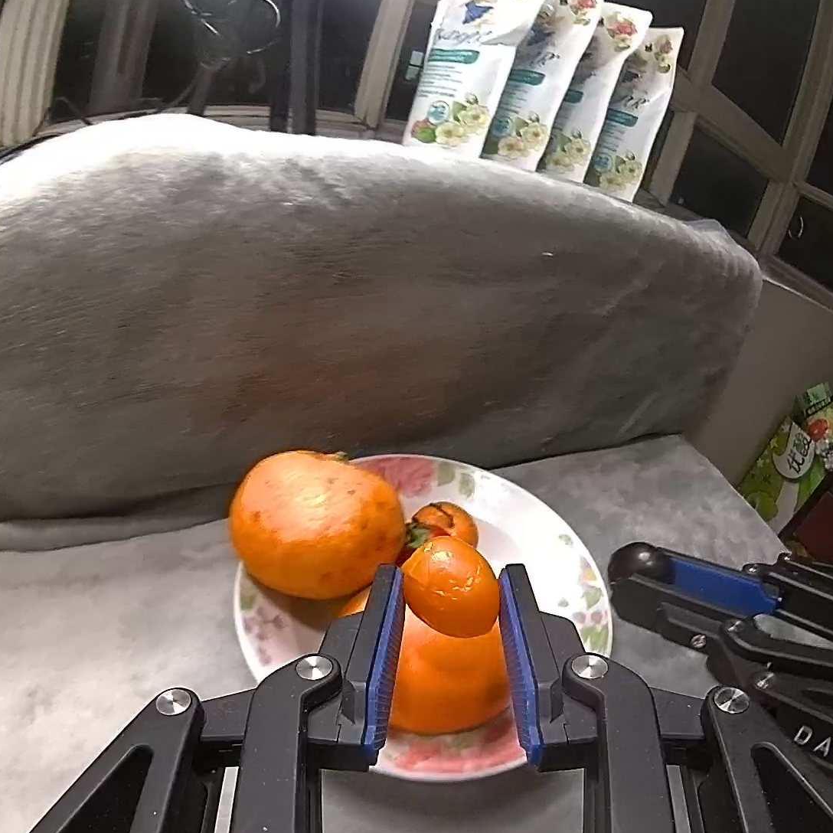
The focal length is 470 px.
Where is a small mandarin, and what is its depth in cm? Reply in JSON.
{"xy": [450, 588], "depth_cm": 11.4}
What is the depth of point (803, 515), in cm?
62.4
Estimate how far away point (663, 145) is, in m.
1.061
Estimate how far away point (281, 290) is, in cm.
17.6
